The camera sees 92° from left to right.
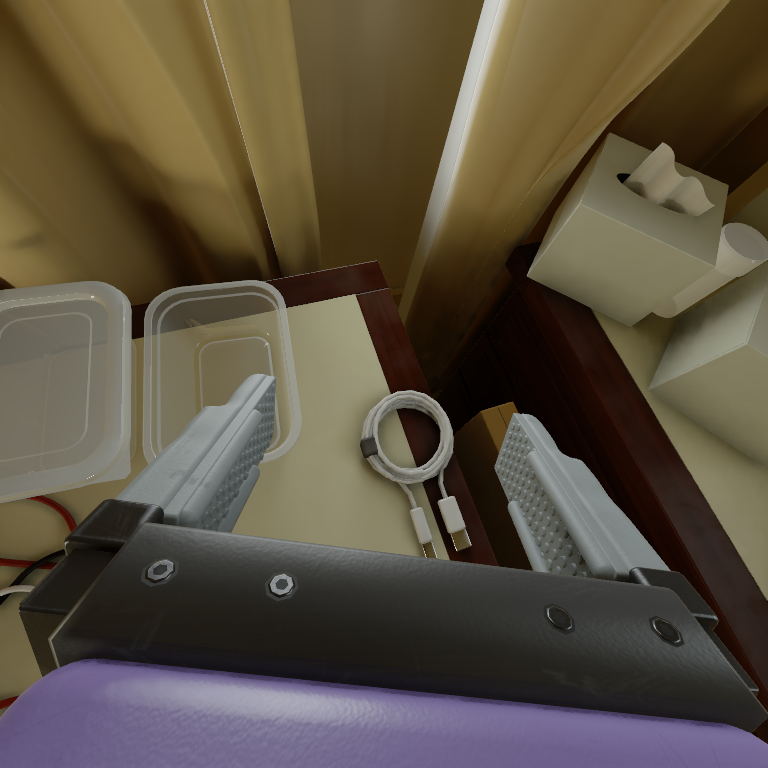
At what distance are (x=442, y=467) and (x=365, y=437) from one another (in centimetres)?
6.3

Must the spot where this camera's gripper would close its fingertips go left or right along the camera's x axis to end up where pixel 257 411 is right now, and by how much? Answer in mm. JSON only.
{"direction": "left", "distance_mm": 44}

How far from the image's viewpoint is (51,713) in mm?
38

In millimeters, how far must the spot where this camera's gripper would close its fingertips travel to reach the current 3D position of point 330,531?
143

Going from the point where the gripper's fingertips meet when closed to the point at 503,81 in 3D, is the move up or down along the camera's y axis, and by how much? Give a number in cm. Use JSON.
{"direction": "up", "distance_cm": 22.8}

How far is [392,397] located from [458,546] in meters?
0.117

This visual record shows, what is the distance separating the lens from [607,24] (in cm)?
21.3

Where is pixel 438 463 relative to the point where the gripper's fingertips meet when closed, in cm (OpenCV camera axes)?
(3.8, 4.3, 12.3)

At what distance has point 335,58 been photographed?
399 millimetres

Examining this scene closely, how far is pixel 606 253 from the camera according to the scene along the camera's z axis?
0.311 metres

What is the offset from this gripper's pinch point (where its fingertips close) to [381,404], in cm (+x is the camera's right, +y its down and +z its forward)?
(-0.5, -0.1, 13.4)

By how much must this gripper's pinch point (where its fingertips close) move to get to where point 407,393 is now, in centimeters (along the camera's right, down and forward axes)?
(1.6, -0.9, 14.0)

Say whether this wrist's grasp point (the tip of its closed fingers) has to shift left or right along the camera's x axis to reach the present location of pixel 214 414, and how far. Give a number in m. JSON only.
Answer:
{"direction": "left", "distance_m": 0.054}

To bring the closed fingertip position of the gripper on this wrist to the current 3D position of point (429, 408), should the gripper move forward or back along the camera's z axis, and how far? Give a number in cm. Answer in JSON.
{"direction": "forward", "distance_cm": 14.2}

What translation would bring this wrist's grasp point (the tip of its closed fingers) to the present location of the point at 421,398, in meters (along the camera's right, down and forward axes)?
(0.027, -0.005, 0.141)

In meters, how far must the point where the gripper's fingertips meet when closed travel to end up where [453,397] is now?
0.512

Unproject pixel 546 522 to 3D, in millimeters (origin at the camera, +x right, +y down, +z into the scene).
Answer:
(49, 42, 112)

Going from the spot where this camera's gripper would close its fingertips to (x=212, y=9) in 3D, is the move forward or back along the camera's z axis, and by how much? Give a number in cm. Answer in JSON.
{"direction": "forward", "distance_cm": 4.5}

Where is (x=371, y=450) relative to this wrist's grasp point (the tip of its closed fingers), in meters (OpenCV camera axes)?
(-0.012, 0.032, 0.118)

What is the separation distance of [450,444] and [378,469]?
0.060 m
